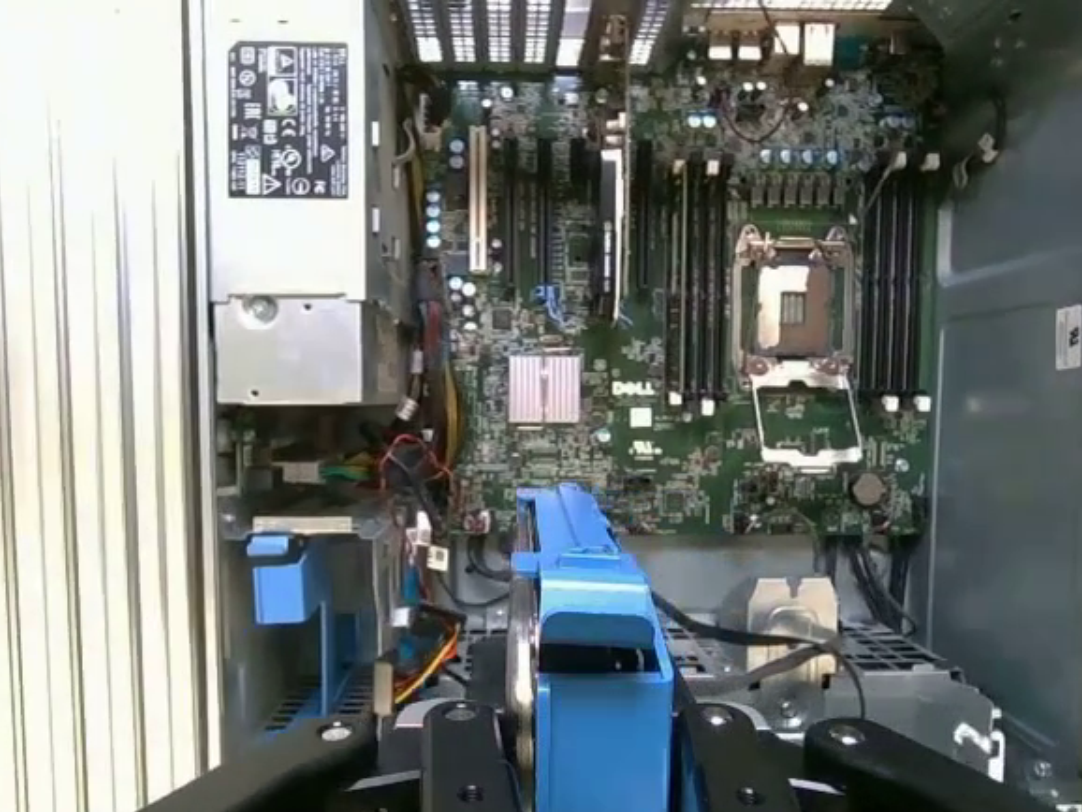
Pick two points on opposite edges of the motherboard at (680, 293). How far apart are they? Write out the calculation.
Actual span ≈ 29.1 cm
Endpoints: (680, 64), (680, 532)
Span in pixels = 532 − 64 = 468 px
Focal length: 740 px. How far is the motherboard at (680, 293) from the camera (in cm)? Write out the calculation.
Depth = focal length × actual span ÷ span in pixels = 740 × 29.1 ÷ 468 = 46.0 cm
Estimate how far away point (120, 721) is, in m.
0.50
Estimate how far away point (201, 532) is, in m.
0.32
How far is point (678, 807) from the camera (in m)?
0.11
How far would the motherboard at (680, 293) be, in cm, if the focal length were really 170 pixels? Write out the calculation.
Depth = focal length × actual span ÷ span in pixels = 170 × 29.1 ÷ 468 = 10.6 cm
